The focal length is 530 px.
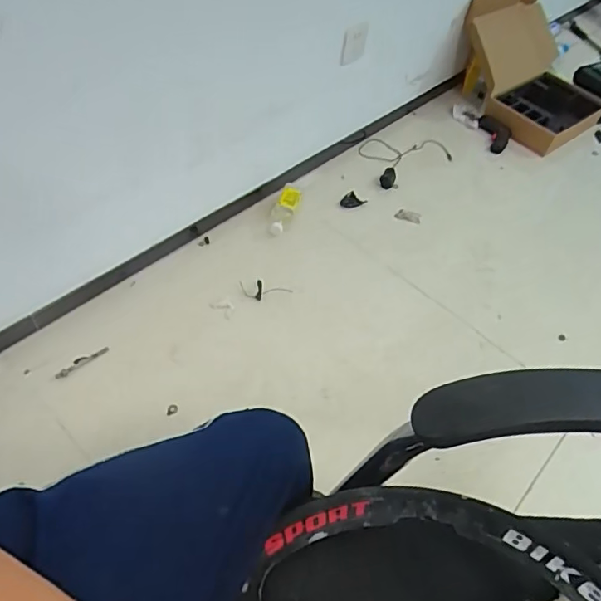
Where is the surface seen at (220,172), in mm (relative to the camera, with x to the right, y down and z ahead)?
(-195, -311, 1281)

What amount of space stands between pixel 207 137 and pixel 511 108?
3.612 feet

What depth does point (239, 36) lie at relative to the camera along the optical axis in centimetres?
107.4

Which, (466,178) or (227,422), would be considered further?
(466,178)

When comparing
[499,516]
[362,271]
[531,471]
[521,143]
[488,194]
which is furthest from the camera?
[521,143]

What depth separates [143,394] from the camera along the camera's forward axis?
41.47 inches

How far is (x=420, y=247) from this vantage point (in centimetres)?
137.8

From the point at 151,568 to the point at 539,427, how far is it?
296 mm

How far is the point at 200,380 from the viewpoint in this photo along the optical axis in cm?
107.8

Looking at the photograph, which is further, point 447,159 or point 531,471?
point 447,159

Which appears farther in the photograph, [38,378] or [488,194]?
[488,194]

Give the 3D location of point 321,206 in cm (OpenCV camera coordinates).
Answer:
(5.7, -25.4, 142.4)

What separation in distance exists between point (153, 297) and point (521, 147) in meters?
1.257

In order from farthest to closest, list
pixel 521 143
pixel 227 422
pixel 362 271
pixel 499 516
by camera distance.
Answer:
pixel 521 143, pixel 362 271, pixel 227 422, pixel 499 516

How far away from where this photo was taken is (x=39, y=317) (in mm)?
1103

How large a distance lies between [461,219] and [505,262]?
0.590 ft

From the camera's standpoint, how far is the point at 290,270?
1.254m

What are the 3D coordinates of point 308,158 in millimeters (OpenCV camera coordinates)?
(23, -404, 1508)

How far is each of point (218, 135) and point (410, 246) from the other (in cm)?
55.6

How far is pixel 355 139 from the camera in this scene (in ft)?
5.291

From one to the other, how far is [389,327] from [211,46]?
2.229ft

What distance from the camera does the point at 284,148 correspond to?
4.660 ft

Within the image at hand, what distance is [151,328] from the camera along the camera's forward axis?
113.3 centimetres
